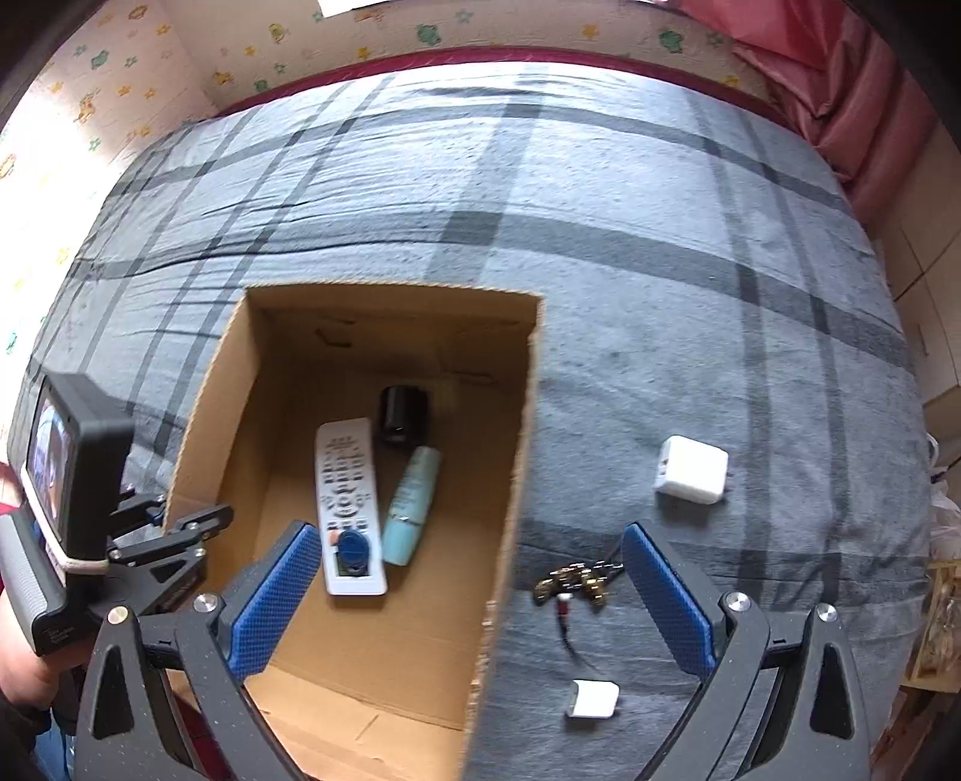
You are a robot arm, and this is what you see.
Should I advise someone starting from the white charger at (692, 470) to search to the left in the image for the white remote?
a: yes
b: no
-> a: yes
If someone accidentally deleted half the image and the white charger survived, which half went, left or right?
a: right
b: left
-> b: left
